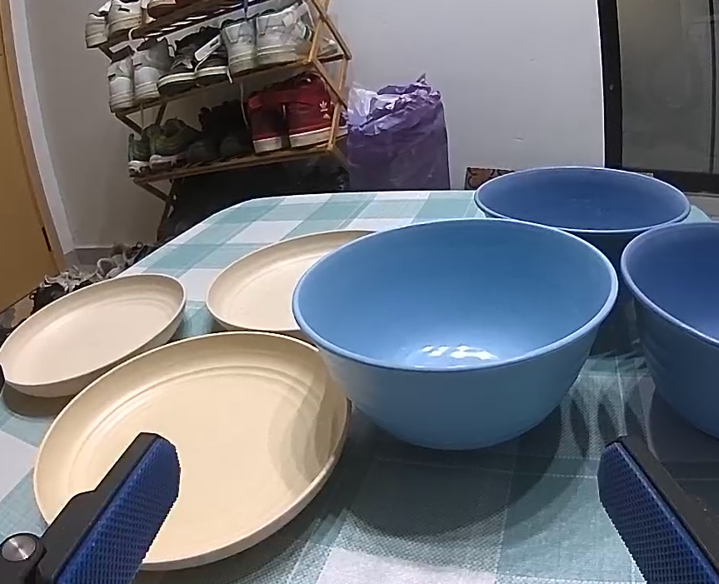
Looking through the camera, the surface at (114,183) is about 71 inches away.
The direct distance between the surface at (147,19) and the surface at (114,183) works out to 32 inches.
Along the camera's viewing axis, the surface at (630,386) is 11 inches out.
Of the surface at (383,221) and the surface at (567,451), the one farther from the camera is the surface at (383,221).
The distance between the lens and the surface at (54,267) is 77 inches.
